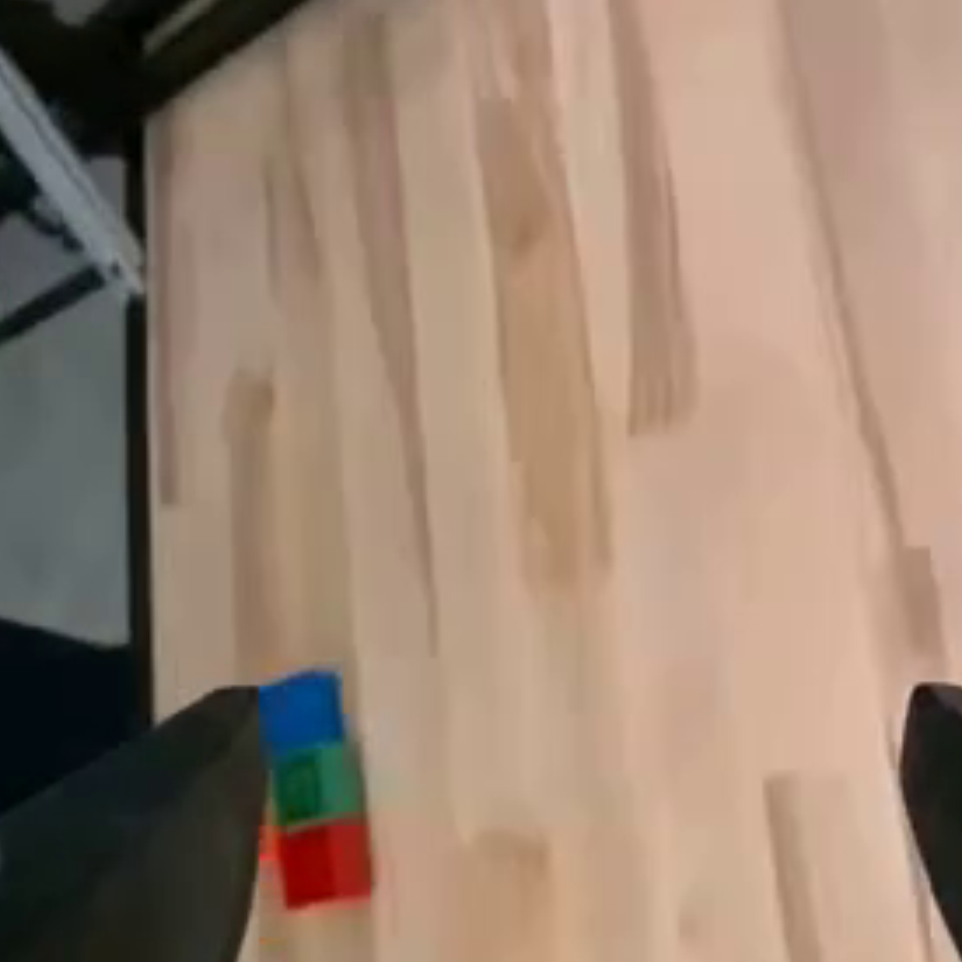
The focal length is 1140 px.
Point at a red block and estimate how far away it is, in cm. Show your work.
Location: (320, 851)
Edges: (282, 870), (368, 856)
Size in pixels = sqrt((368 - 282)^2 + (870 - 856)^2) = 87 px
Actual size: about 3.6 cm
Distance = focal length * actual size / size in pixels = 1140 * 3.6 / 87 = 47.2 cm
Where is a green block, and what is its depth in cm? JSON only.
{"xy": [313, 781], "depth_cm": 47.1}
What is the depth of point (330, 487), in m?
0.522
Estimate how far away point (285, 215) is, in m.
0.571
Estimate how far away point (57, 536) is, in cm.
231.5
